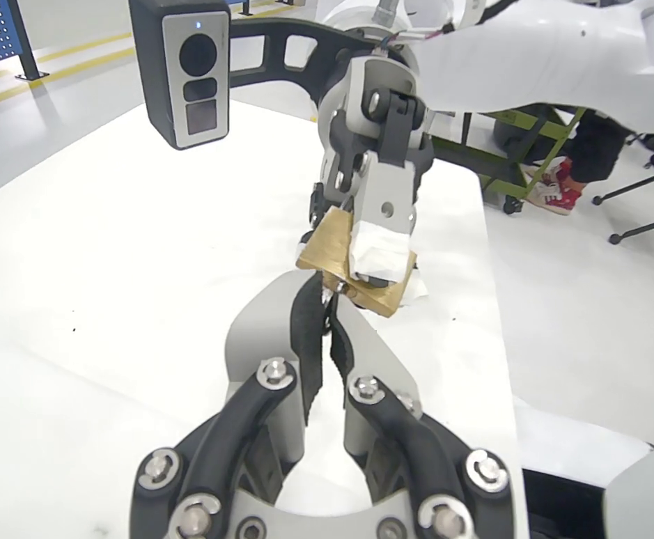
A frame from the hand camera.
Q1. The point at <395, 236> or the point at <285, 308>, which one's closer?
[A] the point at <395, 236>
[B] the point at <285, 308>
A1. [B] the point at <285, 308>

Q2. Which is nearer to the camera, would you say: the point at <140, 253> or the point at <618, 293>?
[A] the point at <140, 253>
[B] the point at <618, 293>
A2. [A] the point at <140, 253>

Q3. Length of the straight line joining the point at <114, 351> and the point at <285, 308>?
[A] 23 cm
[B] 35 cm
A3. [A] 23 cm

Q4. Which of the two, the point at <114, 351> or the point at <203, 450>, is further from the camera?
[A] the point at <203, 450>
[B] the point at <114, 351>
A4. [B] the point at <114, 351>

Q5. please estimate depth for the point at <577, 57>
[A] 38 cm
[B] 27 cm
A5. [B] 27 cm

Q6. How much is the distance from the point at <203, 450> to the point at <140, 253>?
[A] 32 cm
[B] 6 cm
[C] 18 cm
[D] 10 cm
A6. [A] 32 cm

